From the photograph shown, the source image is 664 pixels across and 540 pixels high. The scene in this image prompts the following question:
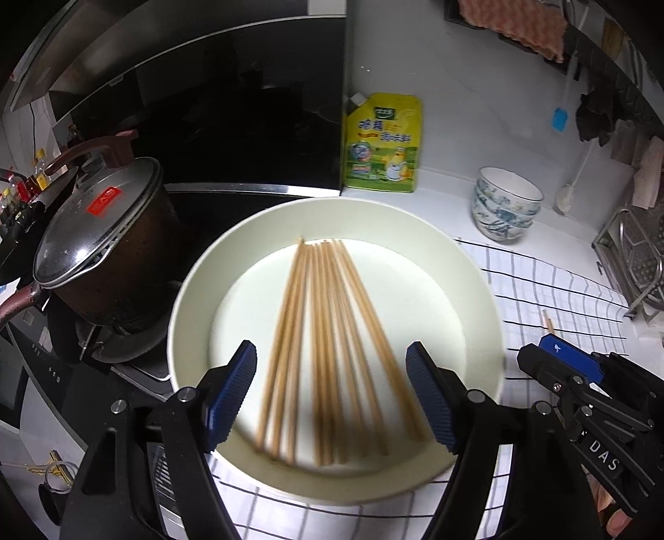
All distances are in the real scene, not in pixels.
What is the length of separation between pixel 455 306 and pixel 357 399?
5.78 inches

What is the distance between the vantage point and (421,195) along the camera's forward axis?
1.413 ft

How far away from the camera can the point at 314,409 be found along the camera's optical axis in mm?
198

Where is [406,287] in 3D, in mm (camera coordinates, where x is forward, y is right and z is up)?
(277, 83, -9)

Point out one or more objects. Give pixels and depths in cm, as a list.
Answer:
- white plate (469, 283): 23.4 cm
- yellow pouch (382, 143): 38.1 cm

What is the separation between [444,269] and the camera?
10.40 inches

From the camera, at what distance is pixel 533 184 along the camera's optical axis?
0.308 metres

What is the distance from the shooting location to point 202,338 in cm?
22.1

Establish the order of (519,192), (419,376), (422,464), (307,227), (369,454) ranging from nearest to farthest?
(419,376), (422,464), (369,454), (307,227), (519,192)

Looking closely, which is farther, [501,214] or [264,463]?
[501,214]

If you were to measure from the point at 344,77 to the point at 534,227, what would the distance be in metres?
0.464

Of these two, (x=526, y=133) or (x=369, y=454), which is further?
(x=526, y=133)

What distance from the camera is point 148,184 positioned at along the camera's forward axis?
0.589 ft

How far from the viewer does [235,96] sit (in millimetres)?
295

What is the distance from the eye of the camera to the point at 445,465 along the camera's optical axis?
0.123 metres

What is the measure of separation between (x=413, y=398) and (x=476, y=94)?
0.450 m

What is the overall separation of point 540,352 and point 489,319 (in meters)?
0.094

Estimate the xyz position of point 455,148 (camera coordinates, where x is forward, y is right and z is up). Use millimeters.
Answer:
(375, 221, 233)
